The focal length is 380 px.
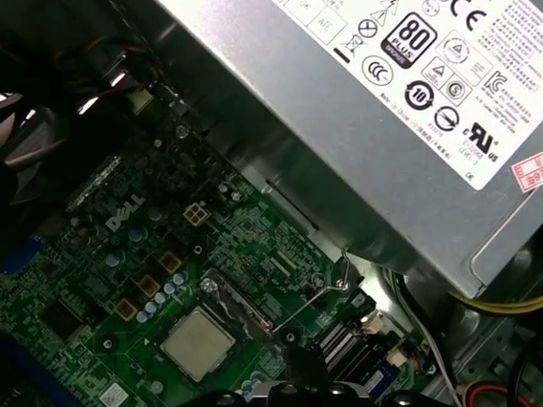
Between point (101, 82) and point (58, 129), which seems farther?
point (101, 82)

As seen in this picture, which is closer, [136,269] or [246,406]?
[246,406]

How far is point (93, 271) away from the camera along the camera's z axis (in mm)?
224

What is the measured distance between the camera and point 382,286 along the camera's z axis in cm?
23.4

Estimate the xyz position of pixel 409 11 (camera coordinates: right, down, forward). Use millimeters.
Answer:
(33, -45, 88)

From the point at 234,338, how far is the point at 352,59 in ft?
0.591

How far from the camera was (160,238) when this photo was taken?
225 mm

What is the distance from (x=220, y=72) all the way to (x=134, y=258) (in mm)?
161

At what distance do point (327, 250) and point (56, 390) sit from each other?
17.5cm

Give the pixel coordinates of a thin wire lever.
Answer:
(309, 303)

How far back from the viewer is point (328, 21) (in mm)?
87

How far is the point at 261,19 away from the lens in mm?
87

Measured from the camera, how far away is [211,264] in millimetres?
225

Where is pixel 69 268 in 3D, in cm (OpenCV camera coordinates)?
(-11.9, 3.9, 22.3)

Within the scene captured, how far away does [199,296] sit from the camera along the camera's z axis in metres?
0.222

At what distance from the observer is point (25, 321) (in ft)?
0.726

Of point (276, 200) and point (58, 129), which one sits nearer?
point (58, 129)

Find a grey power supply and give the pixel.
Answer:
(403, 85)

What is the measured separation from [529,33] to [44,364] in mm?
270
